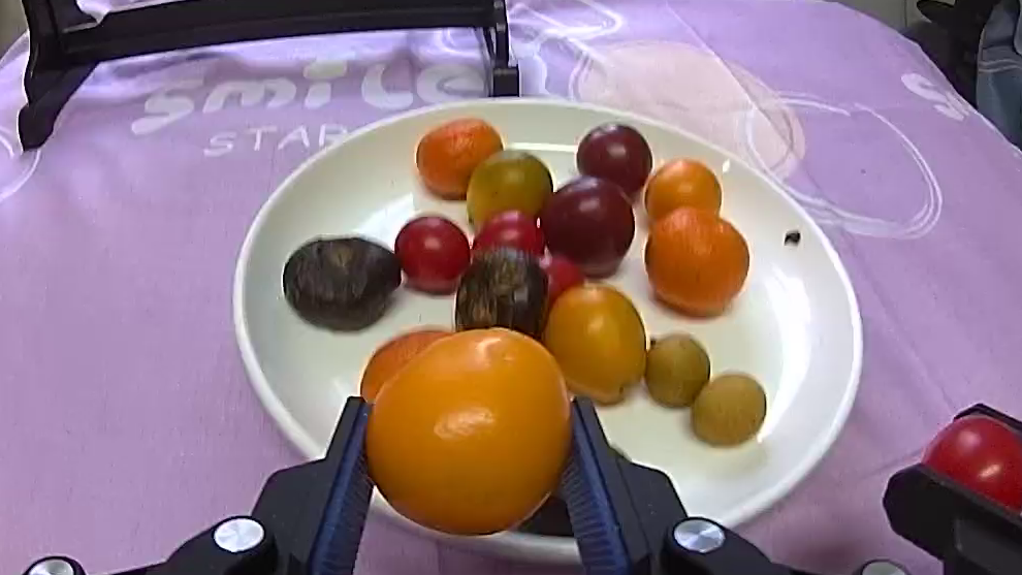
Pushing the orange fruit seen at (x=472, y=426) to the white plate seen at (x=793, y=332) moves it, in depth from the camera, farther
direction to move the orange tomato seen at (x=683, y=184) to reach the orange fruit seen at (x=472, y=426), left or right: left
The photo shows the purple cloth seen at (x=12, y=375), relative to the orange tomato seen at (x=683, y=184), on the left.
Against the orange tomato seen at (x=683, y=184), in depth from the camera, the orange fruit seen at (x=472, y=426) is closer.
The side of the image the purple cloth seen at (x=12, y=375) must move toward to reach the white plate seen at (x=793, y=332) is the right.
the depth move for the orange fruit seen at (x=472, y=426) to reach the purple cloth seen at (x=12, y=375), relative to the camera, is farther
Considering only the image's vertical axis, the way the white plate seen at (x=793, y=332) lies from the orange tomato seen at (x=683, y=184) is down.
